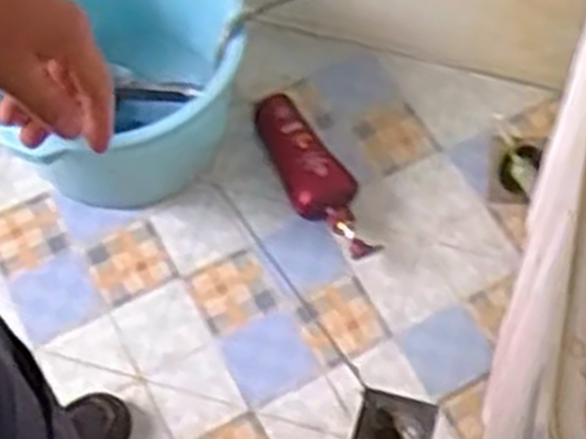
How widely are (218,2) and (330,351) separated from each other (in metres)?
0.510

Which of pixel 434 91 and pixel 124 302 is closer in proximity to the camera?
pixel 124 302

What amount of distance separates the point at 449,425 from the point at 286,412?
206 millimetres

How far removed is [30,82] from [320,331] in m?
0.901

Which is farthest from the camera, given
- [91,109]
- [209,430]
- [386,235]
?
[386,235]

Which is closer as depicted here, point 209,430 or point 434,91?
point 209,430

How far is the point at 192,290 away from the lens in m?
1.403

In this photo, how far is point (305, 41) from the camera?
1.629 m

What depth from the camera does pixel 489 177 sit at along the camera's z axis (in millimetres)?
1475

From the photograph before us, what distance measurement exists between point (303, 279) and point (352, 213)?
11.0 centimetres

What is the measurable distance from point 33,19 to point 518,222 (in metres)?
1.049

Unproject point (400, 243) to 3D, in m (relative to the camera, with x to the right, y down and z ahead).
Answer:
(0.149, 0.033, 1.443)

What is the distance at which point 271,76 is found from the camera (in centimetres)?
155.9

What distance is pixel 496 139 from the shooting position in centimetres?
145.3

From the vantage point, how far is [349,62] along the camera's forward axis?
1603mm

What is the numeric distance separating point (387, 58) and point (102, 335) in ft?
1.989

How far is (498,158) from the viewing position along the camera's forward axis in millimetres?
1466

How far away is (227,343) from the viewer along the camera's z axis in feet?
4.496

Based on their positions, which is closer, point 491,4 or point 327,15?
point 491,4

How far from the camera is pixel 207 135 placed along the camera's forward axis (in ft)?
4.723

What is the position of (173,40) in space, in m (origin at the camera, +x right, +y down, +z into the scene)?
(-0.179, -0.269, 1.554)

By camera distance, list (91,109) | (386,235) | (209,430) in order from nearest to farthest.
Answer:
(91,109) → (209,430) → (386,235)

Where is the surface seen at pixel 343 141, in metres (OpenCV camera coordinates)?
(0.074, -0.113, 1.504)
